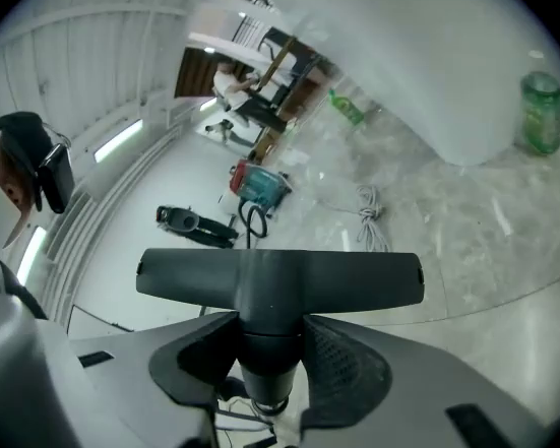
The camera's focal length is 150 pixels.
Question: depth of the nozzle at (276,280)
(in cm) Leave out the unit.
Answer: 9

Question: What depth does the camera see the spot at pixel (293,209) at, in cm? Leave out the unit.
Answer: 102

Question: Report the depth value at the spot at pixel (139,299). (in cm) Leave out the unit.
Answer: 204

Question: What distance is the spot at pixel (294,285) from the camera at, in cm? Leave out the unit.
Answer: 9

Question: Work out whether the spot at pixel (197,107) or the spot at pixel (307,245) is the more distant one.
Answer: spot at pixel (197,107)

Question: Is it the spot at pixel (205,121) or the spot at pixel (258,158) that's closer to the camera?
Answer: spot at pixel (258,158)

Question: Measure how far the nozzle at (276,280) and the spot at pixel (293,209) are from each other. (in cm) Leave out the unit.
Answer: 94

